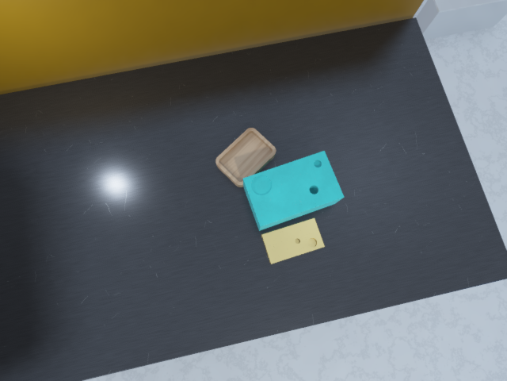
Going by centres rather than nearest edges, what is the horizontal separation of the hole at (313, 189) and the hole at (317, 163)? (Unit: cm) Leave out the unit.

5.6

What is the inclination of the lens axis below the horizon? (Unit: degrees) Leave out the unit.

77

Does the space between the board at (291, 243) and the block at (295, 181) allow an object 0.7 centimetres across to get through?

Yes

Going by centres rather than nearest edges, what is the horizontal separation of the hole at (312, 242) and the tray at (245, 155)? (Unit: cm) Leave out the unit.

24.0

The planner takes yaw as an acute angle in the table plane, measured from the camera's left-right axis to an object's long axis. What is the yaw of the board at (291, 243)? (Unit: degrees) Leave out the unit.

17

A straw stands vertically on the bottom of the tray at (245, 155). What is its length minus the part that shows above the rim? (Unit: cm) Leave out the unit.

1.3

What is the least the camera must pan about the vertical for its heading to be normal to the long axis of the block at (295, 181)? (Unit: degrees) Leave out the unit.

20

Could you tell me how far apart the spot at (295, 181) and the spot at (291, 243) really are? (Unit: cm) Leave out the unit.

13.4

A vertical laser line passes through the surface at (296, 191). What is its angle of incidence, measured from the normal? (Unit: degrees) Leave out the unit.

0

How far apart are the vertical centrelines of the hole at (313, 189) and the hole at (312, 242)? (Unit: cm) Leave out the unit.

10.2

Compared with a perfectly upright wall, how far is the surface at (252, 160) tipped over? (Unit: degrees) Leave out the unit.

90

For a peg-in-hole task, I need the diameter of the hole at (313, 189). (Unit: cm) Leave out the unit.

1.9

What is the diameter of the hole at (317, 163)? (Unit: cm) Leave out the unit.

1.6

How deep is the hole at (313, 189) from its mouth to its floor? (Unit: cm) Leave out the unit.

2.6

